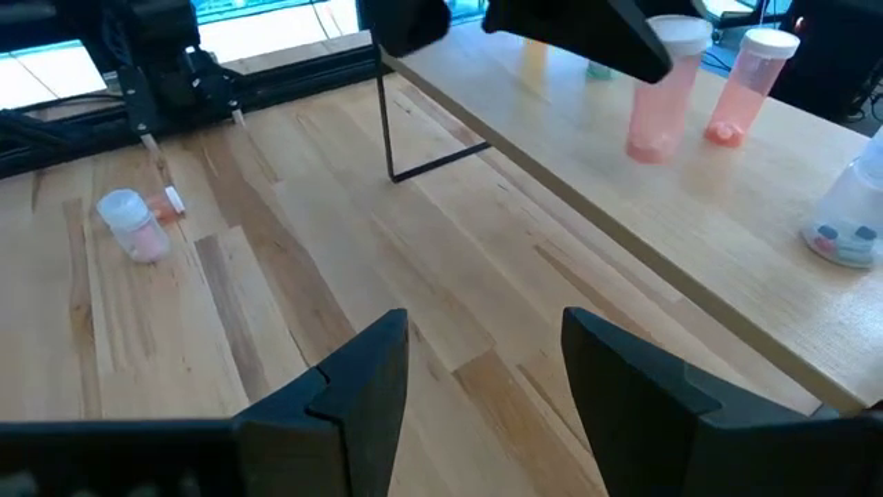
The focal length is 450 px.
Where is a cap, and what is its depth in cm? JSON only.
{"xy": [124, 211], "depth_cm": 37.3}
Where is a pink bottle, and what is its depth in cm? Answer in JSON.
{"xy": [767, 49], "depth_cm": 23.5}
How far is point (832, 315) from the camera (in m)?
0.18
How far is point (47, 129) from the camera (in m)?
0.50
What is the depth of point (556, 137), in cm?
28.2
